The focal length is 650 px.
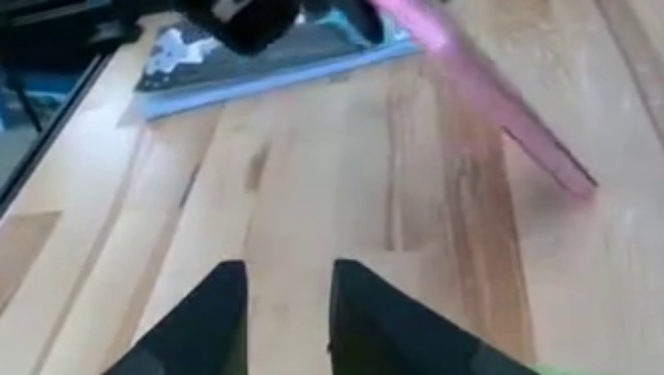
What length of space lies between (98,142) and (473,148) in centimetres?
26.3

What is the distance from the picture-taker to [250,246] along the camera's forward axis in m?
0.338

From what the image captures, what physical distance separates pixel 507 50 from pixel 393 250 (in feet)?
0.600

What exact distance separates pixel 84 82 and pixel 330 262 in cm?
33.5

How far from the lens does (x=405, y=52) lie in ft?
1.492

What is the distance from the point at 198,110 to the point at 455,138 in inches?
7.40

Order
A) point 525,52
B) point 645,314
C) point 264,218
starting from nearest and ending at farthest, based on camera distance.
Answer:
point 645,314 → point 264,218 → point 525,52

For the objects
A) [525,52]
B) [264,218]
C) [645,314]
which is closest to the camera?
[645,314]

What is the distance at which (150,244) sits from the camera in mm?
355

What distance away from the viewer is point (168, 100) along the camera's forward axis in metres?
0.462

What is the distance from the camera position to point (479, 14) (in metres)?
0.475

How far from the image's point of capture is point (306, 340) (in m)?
0.284

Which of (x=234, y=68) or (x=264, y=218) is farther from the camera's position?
(x=234, y=68)

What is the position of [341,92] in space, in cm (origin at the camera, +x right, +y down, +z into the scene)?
(0.5, -6.3, 43.6)

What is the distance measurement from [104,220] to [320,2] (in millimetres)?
201

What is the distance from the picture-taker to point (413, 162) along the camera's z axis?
36.4 centimetres

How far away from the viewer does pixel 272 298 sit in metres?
0.308

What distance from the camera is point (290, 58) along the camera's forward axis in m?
0.469

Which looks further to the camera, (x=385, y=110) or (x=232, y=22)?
(x=385, y=110)

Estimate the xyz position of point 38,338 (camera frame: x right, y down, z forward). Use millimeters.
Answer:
(-150, 78, 314)

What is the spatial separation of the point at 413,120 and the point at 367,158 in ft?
0.132

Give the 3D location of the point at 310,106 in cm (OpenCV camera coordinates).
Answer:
(-1.6, -5.3, 43.0)

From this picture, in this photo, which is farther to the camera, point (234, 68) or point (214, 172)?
point (234, 68)
